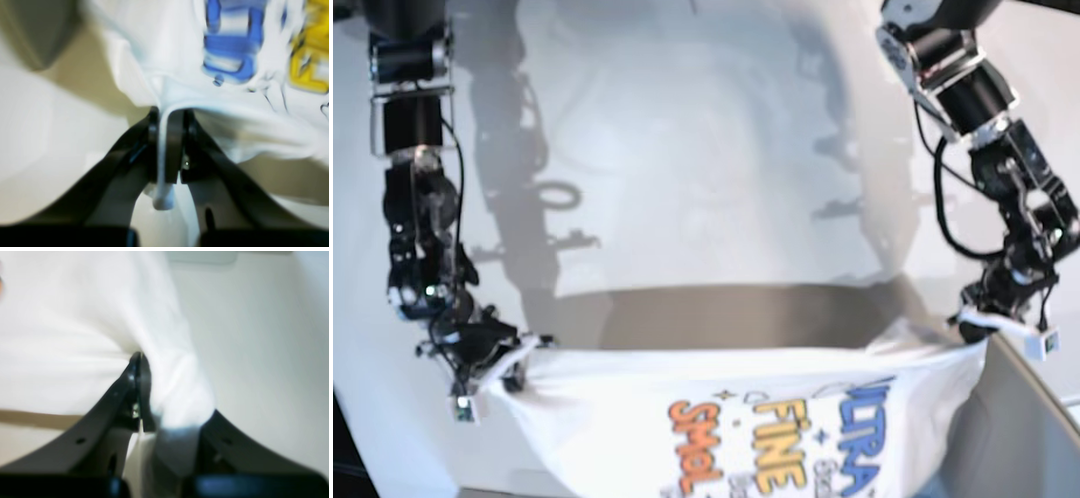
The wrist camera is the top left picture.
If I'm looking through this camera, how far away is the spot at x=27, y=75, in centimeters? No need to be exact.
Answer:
~25 centimeters
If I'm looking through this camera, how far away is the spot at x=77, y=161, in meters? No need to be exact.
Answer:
~0.24 meters
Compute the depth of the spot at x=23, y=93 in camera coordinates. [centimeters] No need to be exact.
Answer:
~24 centimeters
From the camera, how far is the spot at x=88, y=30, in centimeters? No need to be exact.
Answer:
~30 centimeters
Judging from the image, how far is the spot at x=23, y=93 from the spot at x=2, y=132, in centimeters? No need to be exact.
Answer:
~5 centimeters
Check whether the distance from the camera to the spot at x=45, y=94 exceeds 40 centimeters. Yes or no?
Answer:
no
